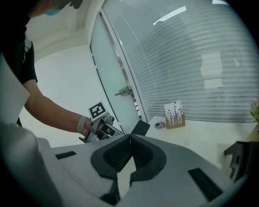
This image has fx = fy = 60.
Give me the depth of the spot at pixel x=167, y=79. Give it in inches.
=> About 12.3 in.
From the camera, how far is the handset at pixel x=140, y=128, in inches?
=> The depth is 7.9 in.
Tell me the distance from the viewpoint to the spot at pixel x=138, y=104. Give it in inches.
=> Looks like 22.1 in.
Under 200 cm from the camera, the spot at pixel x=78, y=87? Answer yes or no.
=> yes
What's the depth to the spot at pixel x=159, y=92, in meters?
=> The camera is 0.386 m from the spot at pixel x=159, y=92.
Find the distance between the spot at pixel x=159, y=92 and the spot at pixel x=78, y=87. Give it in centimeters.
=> They're about 138.9 cm apart.
